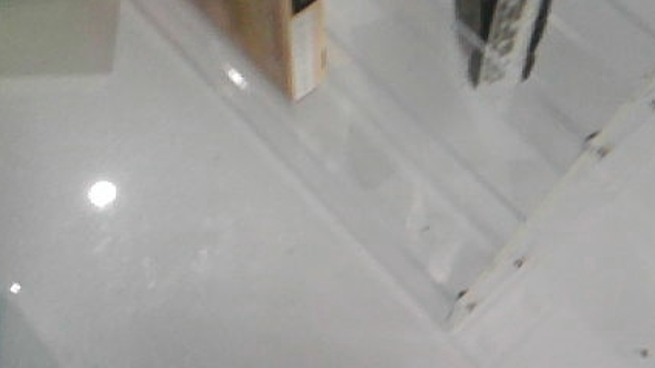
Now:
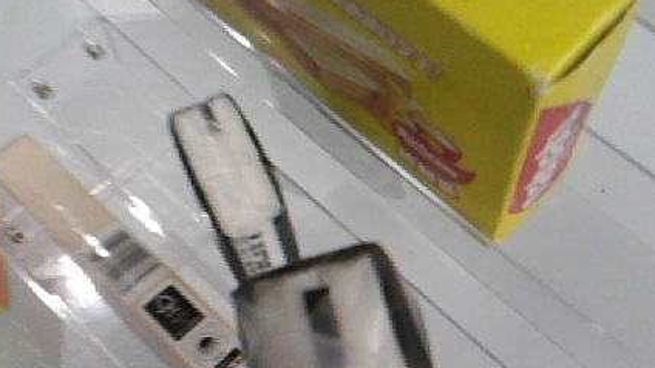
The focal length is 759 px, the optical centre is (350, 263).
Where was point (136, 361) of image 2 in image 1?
[190, 30]
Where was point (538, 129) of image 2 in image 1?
out of view
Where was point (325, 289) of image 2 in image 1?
moved
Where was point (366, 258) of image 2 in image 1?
moved
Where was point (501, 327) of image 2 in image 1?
hidden
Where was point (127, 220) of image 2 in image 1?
out of view
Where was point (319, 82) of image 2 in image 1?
out of view
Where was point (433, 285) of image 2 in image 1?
out of view
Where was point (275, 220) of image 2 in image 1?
out of view
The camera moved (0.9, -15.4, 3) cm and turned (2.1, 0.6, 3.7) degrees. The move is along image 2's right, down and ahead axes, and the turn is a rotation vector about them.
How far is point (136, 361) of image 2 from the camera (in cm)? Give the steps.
Match in image 1: (190, 30)
Lens distortion: small
Without the rotation = (190, 30) rotated by (-2.1, -0.6, -3.7) degrees = (170, 71)
Parallax in y = 71 - 361 = -290 px
Pixels from centre = 71 - 263 = -192 px
Depth = (focal length * move down - pixels from centre * move ahead) / parallax = (759 * (-15.4) - (-192) * 3) / (-290) = (-11688.6 - (-576)) / (-290) = -11112.6 / (-290) = 38.3 cm
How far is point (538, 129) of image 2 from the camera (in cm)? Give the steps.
Match in image 1: out of view, so can't triangulate
Estimated depth: about 18.7 cm
